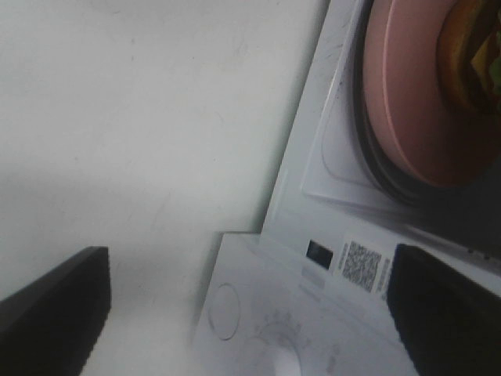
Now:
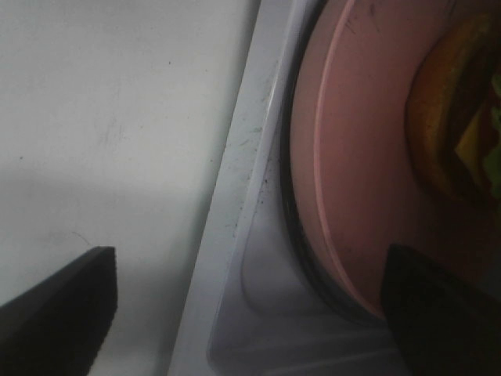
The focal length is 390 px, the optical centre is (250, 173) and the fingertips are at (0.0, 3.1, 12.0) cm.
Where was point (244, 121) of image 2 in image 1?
[328, 42]
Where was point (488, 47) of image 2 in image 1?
out of view
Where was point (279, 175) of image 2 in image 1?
[350, 79]
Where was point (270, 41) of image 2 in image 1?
out of view
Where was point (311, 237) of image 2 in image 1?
[375, 115]
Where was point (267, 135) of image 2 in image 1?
[346, 49]
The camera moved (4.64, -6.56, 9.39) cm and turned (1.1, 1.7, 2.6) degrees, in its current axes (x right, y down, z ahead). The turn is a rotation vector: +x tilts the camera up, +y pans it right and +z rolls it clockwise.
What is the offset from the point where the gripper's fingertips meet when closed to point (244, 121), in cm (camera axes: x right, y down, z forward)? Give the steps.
Same point in image 1: (328, 42)
Lens distortion: small
With the camera's turn undone = (328, 42) rotated by (-1.1, -1.7, -2.6) degrees = (310, 48)
Disparity in y = 48 - 121 = -73 px
Pixels from centre = 48 - 173 = -125 px
Depth = (focal length × move down - pixels from centre × move ahead) / disparity = (390 × (-6.56) - (-125) × 9.39) / (-73) = (-2558.4 - (-1173.75)) / (-73) = -1384.65 / (-73) = 19.0 cm
Right of the camera = (x - centre x) × depth / focal length = (244 - 250) × 19.0 / 390 = -0.3 cm
Down from the camera = (y - centre y) × depth / focal length = (121 - 173) × 19.0 / 390 = -2.5 cm
From the fingertips = (right, down, depth) - fingertips = (-0.3, -2.5, 19.0) - (0.0, 3.1, 12.0) = (-0.3, -5.6, 7.0) cm
Is that point where the fingertips would close? no
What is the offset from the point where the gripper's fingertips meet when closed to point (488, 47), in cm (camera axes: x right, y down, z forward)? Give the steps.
Same point in image 1: out of view, so can't triangulate
Depth ≈ 19.6 cm
Right of the camera ≈ 11.8 cm
Down from the camera ≈ -6.3 cm
From the fingertips = (right, down, depth) - fingertips = (11.8, -6.3, 19.6) - (0.0, 3.1, 12.0) = (11.8, -9.4, 7.6) cm
Is that point where the fingertips would close? no
